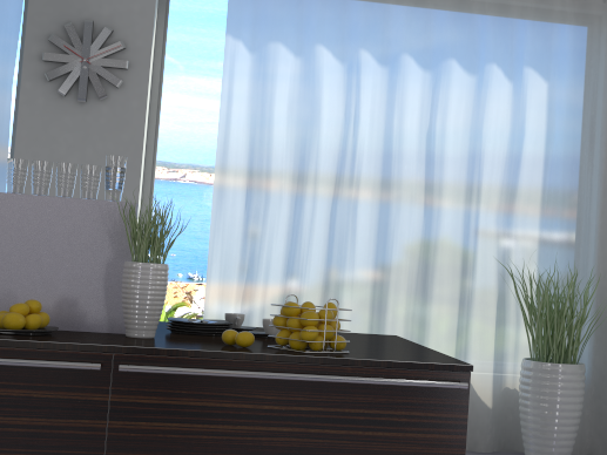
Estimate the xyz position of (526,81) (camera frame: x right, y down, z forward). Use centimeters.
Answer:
(149, -97, 683)

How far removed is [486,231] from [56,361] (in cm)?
416

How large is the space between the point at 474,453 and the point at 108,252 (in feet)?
12.5

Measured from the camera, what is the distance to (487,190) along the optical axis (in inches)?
266

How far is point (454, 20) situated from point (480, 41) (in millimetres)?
223

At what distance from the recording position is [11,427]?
10.1ft

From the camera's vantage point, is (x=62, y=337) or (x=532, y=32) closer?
(x=62, y=337)

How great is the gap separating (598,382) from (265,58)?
305cm

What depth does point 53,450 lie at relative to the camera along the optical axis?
3.10 m

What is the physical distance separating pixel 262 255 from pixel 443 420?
11.5 ft

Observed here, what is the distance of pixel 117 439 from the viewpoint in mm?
3118

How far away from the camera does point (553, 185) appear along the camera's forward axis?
22.3ft

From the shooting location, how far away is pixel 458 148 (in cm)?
672

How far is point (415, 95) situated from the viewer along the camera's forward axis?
6.72 m

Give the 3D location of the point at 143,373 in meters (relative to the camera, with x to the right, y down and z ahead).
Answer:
(-0.47, 0.43, 3.13)

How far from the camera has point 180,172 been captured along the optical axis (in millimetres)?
6761

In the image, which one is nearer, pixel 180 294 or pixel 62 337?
pixel 62 337

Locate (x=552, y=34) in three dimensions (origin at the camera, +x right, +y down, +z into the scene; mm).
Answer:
(1653, -1284, 6790)

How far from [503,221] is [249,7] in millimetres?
2134

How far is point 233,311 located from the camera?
21.5 feet
